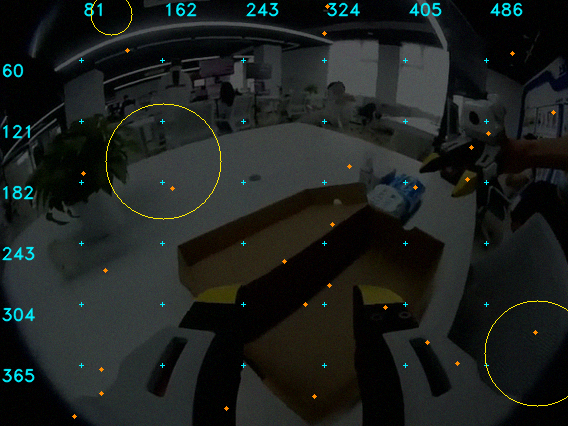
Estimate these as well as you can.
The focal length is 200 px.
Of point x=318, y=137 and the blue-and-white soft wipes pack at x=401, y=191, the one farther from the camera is point x=318, y=137.
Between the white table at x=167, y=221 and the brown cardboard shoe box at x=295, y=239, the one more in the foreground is the brown cardboard shoe box.
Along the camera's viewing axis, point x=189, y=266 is 29.2 centimetres out.
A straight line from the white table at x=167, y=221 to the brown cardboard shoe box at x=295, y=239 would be 32.9 centimetres long.
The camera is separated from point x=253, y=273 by 22.2 centimetres.
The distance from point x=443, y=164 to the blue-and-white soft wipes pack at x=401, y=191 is 17.6 centimetres.
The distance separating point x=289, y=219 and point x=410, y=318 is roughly 33.0 centimetres.
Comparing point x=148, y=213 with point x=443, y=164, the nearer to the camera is point x=443, y=164.
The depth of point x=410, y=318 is 6.4 centimetres.
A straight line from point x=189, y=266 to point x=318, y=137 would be 86.8 centimetres long.
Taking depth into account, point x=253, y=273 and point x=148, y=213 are 40.1 centimetres apart.
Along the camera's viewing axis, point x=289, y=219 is 38.8 centimetres out.
